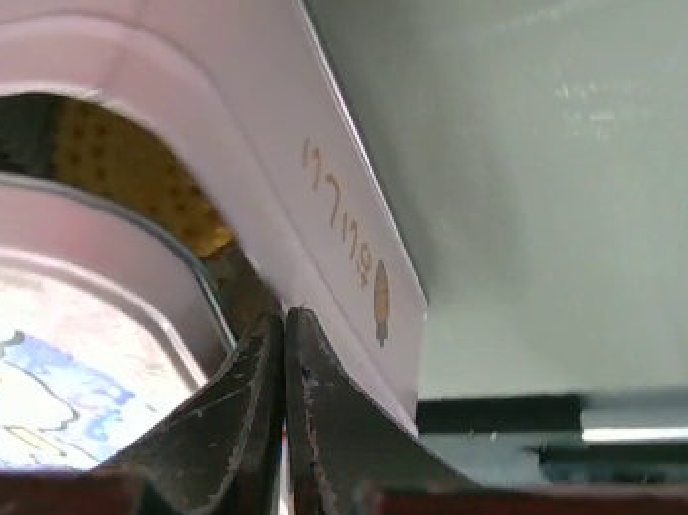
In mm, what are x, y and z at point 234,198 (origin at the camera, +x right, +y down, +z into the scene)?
(-20, -11, 136)

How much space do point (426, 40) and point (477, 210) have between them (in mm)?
63

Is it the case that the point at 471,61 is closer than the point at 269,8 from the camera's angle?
No

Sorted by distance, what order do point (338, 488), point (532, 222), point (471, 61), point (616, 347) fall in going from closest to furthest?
point (338, 488), point (471, 61), point (532, 222), point (616, 347)

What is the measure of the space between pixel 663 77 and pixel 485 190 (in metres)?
0.06

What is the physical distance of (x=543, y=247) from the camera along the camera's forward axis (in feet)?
0.73

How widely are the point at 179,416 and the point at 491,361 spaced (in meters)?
0.21

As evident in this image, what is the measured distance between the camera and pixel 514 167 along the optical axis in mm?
195

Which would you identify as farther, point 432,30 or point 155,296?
point 432,30

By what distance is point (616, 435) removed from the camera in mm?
324

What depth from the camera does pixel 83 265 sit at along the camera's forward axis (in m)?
0.12

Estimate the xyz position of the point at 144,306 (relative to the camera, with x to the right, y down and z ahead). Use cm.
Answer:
(-3.2, 0.8, 12.3)

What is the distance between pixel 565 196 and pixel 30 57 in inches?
5.45

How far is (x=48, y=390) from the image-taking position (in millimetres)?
165

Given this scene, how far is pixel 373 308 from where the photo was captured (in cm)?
20.2

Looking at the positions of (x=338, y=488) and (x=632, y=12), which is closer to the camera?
(x=338, y=488)

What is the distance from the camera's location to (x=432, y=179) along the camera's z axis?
0.670 ft

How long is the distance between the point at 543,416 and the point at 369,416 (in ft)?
0.81

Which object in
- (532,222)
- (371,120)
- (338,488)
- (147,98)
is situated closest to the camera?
(338,488)

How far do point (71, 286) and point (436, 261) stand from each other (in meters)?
0.14

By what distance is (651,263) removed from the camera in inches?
8.76

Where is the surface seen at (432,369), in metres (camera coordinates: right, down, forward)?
(0.034, 0.043, 0.306)

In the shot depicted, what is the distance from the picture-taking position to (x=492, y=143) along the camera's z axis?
0.19 m
